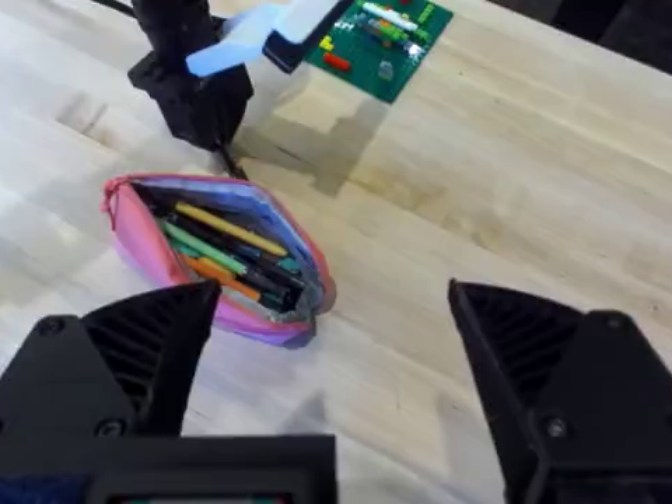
Q1. Of the point at 468,115 and the point at 224,198, which is a longer way from the camera? Tell me briefly.
A1. The point at 468,115, by depth.

Q2. Estimate how far from the lens the point at 508,94 is. I need it in centimeters. A rough figure will do. Tell me briefly.
A2. 59 centimetres from the camera.

Q3. Could you estimate how far the point at 476,104 is from the camera? I need it in centimeters. A rough figure will do. Tell me briefly.
A3. The point at 476,104 sits about 59 centimetres away.

Q4. Which object, the point at 125,221 or the point at 583,144, has more distance to the camera? Tell me briefly.
A4. Probably the point at 583,144.

Q5. Depth of the point at 94,189 from the viewer? I need it in centimeters. A rough figure will do. Tell me briefly.
A5. Estimated at 54 centimetres.

